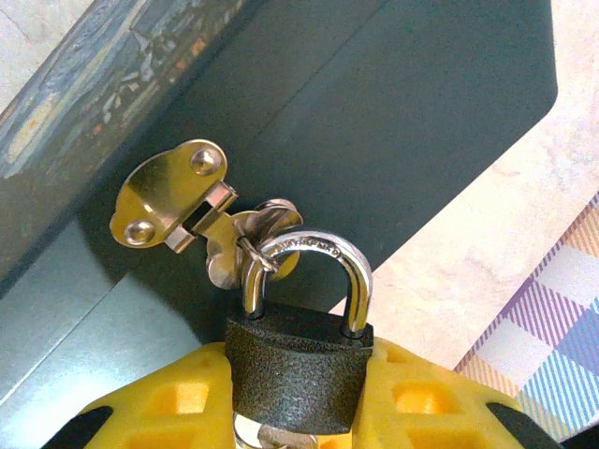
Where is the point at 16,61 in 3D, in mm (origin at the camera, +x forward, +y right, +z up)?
(177, -135, 80)

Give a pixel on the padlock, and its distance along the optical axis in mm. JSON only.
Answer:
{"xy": [298, 360], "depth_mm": 71}

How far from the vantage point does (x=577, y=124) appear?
490mm

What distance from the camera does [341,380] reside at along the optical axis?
74 mm

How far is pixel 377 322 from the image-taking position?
43.7 centimetres

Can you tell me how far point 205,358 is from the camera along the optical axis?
0.081 m

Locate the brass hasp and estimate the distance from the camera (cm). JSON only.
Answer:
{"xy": [173, 193], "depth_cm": 6.7}

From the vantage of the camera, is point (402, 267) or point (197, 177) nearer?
point (197, 177)

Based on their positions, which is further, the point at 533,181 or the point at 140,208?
the point at 533,181

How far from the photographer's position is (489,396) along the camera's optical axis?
0.213 ft

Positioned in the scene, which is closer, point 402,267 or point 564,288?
point 402,267

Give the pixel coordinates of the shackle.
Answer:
(309,253)

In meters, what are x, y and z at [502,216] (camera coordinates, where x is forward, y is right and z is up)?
(0.486, 0.277, 0.012)

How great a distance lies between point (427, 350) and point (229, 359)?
1.721 feet

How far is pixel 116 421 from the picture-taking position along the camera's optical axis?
0.058 m

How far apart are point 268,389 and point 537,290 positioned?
0.755 meters

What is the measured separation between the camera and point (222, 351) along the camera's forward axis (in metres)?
0.085

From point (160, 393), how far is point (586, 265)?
790 mm

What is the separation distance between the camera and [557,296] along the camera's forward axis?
645 mm

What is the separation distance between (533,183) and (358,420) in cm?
53.7
